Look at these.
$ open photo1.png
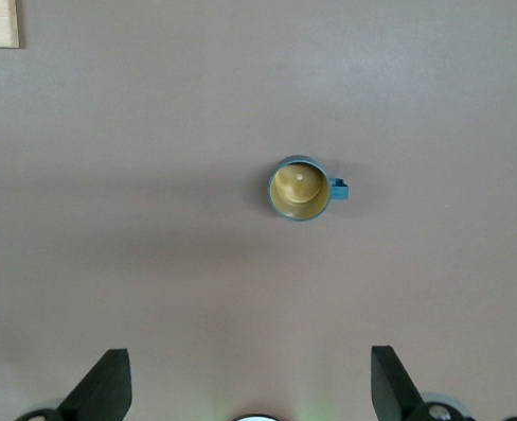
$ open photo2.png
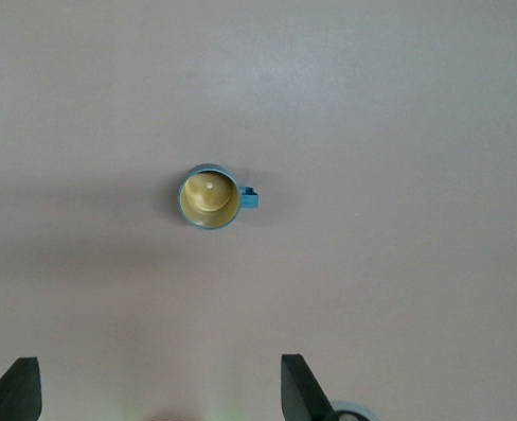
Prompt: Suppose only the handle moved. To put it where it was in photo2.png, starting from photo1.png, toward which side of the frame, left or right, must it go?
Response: Left.

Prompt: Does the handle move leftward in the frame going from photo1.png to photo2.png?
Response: Yes.

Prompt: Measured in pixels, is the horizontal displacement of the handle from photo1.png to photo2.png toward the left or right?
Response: Left.

